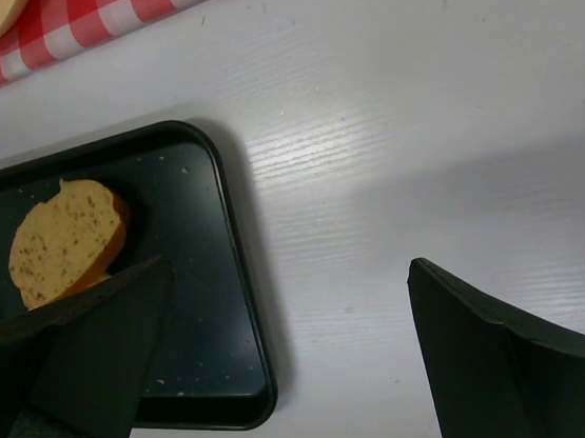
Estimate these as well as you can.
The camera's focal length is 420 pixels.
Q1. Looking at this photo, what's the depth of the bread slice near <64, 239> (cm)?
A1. 32.5 cm

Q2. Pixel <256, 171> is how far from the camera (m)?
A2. 0.295 m

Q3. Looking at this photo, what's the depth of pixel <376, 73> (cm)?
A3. 25.4 cm

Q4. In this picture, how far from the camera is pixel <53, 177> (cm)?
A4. 35.8 cm

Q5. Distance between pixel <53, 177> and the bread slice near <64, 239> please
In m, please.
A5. 0.067 m

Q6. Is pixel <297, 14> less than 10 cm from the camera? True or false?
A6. False

